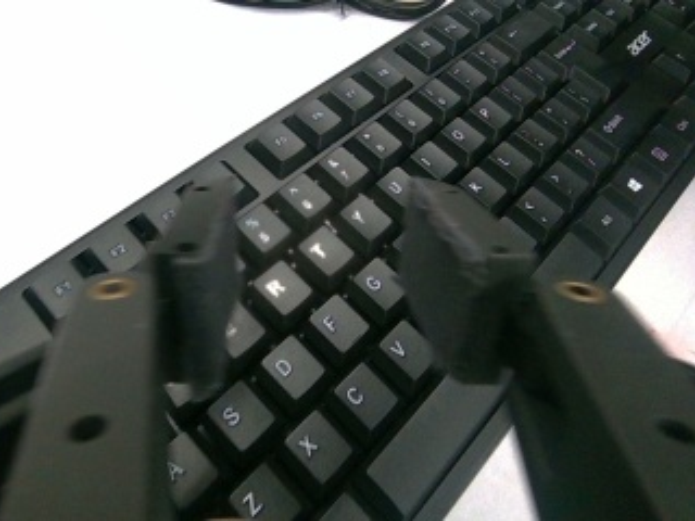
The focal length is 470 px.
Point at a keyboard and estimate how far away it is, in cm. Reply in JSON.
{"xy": [559, 105], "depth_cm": 19.0}
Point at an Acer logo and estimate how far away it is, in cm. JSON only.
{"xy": [635, 48], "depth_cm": 22.2}
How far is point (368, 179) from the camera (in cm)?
16.4
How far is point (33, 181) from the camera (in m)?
0.172
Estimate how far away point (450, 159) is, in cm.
17.0
